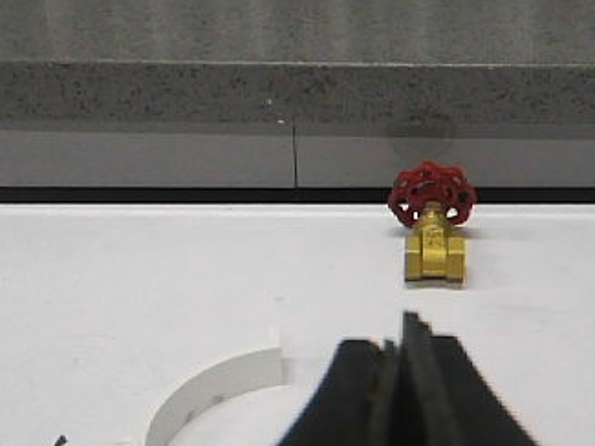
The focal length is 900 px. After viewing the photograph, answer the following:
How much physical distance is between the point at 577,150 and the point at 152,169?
0.278 metres

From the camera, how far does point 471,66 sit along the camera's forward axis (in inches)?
21.18

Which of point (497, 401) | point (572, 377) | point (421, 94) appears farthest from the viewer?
point (421, 94)

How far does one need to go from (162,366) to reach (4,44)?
262 millimetres

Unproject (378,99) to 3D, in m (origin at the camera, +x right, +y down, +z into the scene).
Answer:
(0.050, -0.077, 0.555)

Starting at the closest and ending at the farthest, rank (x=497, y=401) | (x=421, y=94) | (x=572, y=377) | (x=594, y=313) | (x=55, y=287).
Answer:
(x=497, y=401), (x=572, y=377), (x=594, y=313), (x=55, y=287), (x=421, y=94)

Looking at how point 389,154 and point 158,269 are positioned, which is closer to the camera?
point 158,269

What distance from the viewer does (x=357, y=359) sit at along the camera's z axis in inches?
4.64

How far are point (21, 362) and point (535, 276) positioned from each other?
0.274 m

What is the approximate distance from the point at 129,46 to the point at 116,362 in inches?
8.82

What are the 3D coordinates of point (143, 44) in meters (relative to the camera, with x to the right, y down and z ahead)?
(-0.098, -0.115, 0.587)

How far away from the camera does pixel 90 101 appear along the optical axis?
573 millimetres

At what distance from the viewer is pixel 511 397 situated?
1.346 feet

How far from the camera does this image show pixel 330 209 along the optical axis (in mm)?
589

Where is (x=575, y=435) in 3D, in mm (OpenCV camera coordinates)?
(121, 93, 385)

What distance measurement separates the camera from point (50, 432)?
16.08 inches

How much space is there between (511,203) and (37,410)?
324mm

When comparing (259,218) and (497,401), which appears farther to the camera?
(259,218)

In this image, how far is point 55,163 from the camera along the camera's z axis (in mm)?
605

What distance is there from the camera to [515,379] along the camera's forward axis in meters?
0.422

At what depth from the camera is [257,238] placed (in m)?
0.558

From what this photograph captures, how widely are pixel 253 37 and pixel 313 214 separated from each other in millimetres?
126

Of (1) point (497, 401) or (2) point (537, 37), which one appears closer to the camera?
(1) point (497, 401)
